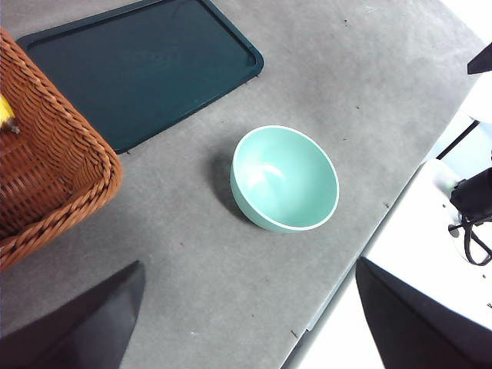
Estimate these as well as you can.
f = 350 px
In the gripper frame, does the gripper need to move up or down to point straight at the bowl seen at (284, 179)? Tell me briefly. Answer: Move down.
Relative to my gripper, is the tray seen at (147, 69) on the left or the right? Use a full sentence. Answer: Measured against the claw, the tray seen at (147, 69) lies left.
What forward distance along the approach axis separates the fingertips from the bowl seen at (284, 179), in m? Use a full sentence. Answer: Only counting the approach direction, the bowl seen at (284, 179) is forward of the fingertip plane by 0.288 meters.
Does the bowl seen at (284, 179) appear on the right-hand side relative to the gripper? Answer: Yes
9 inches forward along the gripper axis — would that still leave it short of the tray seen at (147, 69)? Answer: Yes
